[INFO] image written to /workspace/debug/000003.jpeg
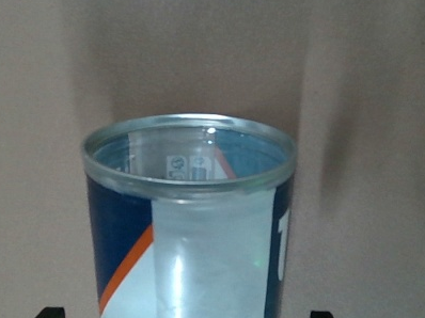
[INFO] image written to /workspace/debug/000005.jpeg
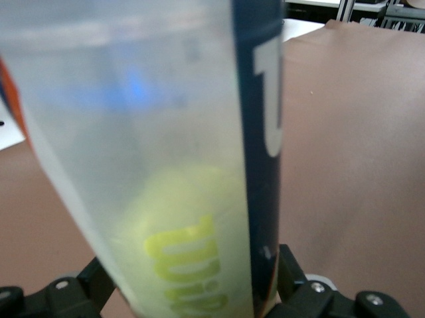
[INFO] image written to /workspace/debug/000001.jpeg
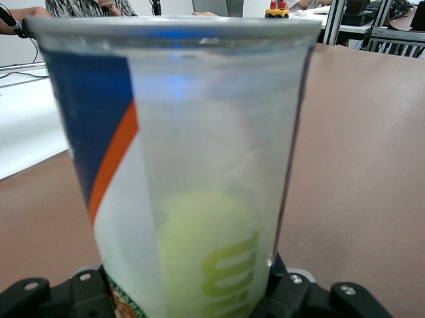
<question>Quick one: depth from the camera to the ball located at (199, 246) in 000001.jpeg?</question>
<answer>~3.4 inches</answer>
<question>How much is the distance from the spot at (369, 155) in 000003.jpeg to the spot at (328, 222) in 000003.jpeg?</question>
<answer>~1.4 inches</answer>
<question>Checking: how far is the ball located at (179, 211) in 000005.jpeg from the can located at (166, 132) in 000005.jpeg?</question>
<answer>~1.0 inches</answer>
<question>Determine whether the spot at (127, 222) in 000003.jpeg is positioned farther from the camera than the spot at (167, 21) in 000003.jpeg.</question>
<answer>No</answer>
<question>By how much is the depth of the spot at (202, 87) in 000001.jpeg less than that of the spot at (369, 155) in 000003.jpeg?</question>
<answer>4.3 inches</answer>
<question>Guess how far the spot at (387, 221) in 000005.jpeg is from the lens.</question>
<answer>~10.1 inches</answer>
